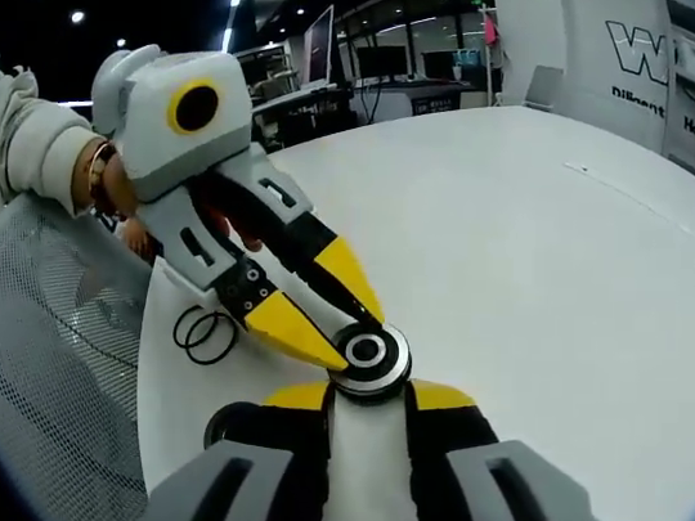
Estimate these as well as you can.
Query: camera to pixel (430, 232) distance pls
[A] 0.114 m
[B] 0.224 m
Result: [B]
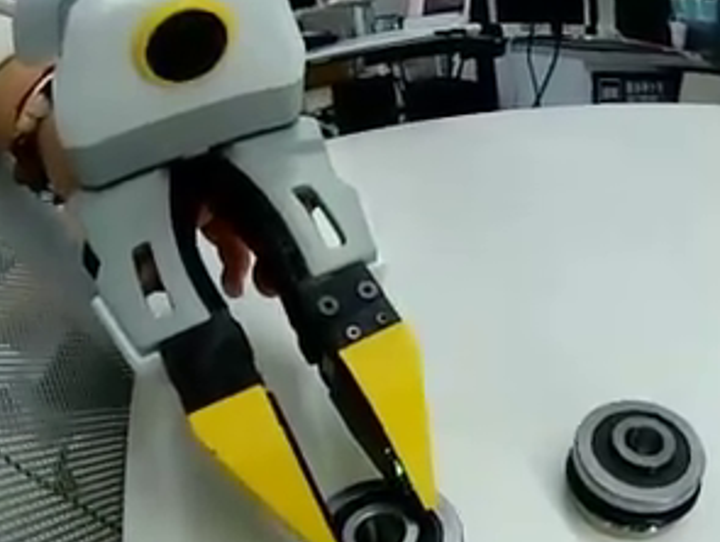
Query: camera to pixel (596, 455) distance pls
[A] 0.129 m
[B] 0.208 m
Result: [A]
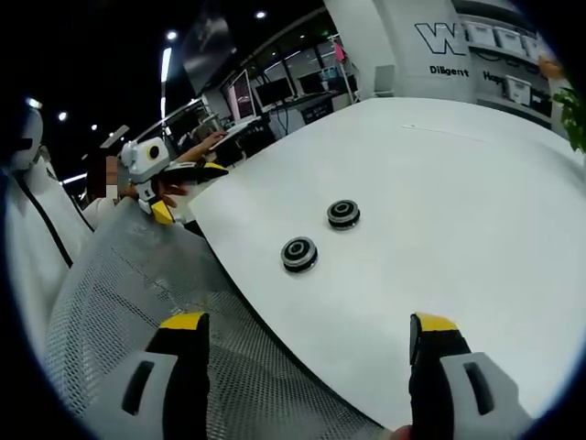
Query: camera to pixel (338, 139) distance pls
[A] 0.257 m
[B] 0.128 m
[C] 0.516 m
[D] 0.063 m
Result: [C]
